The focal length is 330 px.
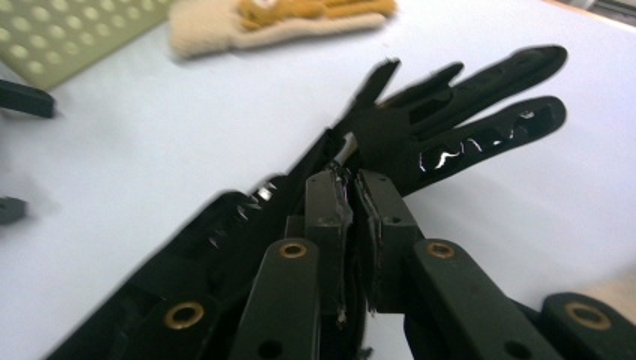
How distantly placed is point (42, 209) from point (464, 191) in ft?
0.929

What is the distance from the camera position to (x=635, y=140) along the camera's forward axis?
0.213 meters

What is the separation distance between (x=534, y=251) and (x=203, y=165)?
0.707 feet

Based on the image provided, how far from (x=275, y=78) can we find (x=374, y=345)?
0.672 feet

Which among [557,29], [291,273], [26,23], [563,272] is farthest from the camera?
[557,29]

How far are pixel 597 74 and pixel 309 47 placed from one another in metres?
0.223

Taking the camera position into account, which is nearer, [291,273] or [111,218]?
[291,273]

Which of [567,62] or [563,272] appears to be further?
[567,62]

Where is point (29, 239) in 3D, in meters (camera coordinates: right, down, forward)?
(-0.190, 0.039, 0.213)

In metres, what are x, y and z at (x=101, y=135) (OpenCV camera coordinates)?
(-0.168, -0.034, 0.251)

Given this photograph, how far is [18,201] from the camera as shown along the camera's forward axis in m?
0.208

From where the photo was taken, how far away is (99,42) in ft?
0.929

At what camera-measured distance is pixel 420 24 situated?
28.6 centimetres

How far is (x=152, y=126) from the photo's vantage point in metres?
0.252

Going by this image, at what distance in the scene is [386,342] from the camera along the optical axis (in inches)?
6.62

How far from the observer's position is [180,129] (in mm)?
248

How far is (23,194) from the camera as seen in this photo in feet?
0.756

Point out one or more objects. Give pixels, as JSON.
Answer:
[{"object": "black fabric glove", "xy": [419, 128]}]
